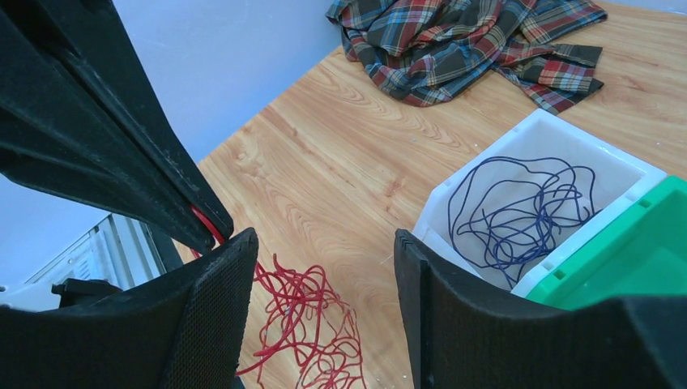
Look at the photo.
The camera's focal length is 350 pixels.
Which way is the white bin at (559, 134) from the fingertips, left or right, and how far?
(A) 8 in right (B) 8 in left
A

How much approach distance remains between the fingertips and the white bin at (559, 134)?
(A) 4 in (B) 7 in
B

